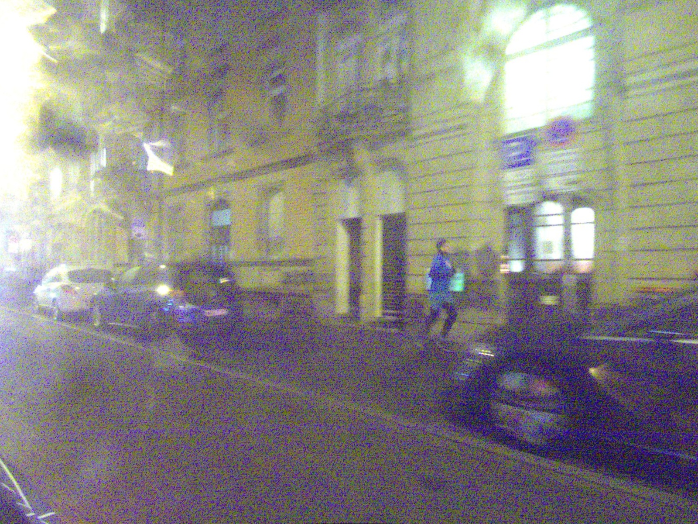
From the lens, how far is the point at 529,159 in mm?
5686

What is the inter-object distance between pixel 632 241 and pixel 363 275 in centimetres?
519

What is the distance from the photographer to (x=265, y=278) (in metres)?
12.4

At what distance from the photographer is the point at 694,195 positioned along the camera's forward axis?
5813mm

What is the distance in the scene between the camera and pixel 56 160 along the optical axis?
1055 inches

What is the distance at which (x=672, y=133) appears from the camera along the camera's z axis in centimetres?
599

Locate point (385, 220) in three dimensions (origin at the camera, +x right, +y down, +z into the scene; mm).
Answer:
(870, -937, 10212)

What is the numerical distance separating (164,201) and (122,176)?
2153mm

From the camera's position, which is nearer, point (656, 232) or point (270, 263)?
point (656, 232)

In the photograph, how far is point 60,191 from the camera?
87.9 feet

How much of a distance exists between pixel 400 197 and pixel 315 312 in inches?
135

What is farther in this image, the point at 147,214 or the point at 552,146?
the point at 147,214

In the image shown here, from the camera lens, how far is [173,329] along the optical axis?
319 inches

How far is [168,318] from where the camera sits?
8090mm

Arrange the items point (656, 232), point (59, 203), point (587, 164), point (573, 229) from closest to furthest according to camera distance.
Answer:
point (587, 164)
point (656, 232)
point (573, 229)
point (59, 203)

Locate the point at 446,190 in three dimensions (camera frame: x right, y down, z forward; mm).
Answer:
(1881, -1343, 8353)

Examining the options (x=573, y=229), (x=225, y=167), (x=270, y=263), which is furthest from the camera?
(x=225, y=167)

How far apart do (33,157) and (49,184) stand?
2434 millimetres

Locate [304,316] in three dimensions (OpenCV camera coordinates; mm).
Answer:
(-1130, 1341, 11076)

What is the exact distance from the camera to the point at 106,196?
17.4 metres

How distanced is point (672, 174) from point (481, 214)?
2.88m

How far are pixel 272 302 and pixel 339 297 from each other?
2.58 m

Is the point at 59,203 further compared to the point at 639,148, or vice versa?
the point at 59,203
